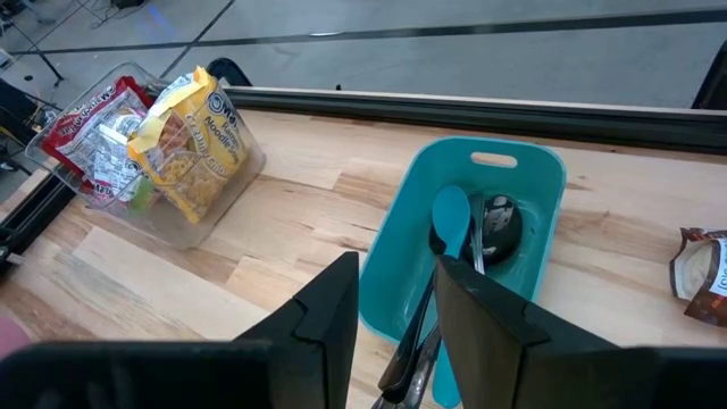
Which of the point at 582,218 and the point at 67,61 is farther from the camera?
the point at 67,61

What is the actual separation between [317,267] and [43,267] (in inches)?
16.17

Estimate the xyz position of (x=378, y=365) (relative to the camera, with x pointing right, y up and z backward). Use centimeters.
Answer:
(1.1, -11.4, -26.5)

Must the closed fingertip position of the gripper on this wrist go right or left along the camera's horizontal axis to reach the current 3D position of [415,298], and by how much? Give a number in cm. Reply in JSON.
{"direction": "right", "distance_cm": 2.8}

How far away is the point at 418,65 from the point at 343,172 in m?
1.603

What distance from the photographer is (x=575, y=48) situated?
1519 mm

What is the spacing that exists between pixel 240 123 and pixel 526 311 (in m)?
0.363

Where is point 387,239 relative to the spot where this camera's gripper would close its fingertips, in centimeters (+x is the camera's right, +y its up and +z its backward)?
(0.6, -0.4, -15.3)

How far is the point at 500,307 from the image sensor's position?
7.1 centimetres

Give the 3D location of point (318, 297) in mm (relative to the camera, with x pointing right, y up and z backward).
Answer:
(-9, -18, -75)

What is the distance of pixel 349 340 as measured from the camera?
8.6cm

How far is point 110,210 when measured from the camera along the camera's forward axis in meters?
0.349

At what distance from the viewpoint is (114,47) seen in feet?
11.920

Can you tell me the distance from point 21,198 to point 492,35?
183.2 centimetres

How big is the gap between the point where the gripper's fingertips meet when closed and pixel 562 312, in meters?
0.187

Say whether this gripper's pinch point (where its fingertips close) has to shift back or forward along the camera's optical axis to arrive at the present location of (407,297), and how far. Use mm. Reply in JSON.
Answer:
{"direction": "forward", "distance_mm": 171}

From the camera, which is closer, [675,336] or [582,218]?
[675,336]

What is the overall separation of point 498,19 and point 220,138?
1857 mm

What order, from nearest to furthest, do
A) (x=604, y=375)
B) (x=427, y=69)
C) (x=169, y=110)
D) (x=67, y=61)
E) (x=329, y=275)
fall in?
(x=604, y=375)
(x=329, y=275)
(x=169, y=110)
(x=427, y=69)
(x=67, y=61)

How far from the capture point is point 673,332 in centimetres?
21.7

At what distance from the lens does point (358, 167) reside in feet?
1.249

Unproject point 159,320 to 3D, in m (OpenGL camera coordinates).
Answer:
(-0.201, -0.112, -0.360)

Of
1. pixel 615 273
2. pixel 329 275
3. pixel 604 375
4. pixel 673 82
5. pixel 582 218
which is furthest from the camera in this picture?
pixel 673 82

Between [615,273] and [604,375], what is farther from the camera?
[615,273]

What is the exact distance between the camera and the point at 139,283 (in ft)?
1.314

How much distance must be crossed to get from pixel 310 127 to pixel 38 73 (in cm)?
513.7

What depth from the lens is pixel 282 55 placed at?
235.7 centimetres
